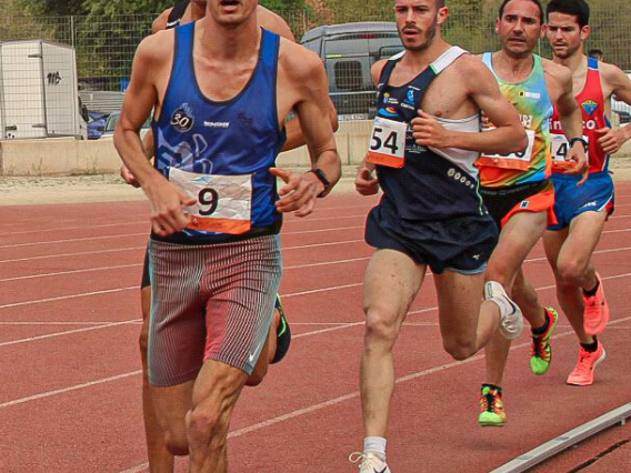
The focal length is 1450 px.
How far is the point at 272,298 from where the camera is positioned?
15.1 feet

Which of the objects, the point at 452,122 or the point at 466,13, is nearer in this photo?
the point at 452,122

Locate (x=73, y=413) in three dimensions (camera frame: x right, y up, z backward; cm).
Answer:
(-118, -86, -705)

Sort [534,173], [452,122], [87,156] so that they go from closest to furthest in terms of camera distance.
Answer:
[452,122]
[534,173]
[87,156]

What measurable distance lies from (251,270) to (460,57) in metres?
1.83

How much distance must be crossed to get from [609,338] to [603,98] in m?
1.79

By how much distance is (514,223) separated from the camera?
690 centimetres

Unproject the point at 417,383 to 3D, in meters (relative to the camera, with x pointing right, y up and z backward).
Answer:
(0.54, -0.78, -7.72)

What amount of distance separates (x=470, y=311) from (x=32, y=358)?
3720 mm

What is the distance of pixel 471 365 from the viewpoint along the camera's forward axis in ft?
27.0

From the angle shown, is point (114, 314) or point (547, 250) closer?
point (547, 250)

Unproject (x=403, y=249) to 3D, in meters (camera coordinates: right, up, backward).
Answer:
(0.35, -0.05, -5.74)

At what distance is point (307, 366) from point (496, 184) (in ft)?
6.11

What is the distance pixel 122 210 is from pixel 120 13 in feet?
126

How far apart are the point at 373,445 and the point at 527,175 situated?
219 centimetres

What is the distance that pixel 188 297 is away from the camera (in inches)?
179

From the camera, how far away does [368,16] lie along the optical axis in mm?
30859

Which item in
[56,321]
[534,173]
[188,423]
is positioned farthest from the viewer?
[56,321]

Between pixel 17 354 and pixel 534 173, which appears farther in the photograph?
pixel 17 354

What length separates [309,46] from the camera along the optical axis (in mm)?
26247

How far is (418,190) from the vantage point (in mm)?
5822

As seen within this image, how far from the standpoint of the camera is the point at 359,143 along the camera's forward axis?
25728 mm

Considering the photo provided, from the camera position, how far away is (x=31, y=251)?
15.2 m
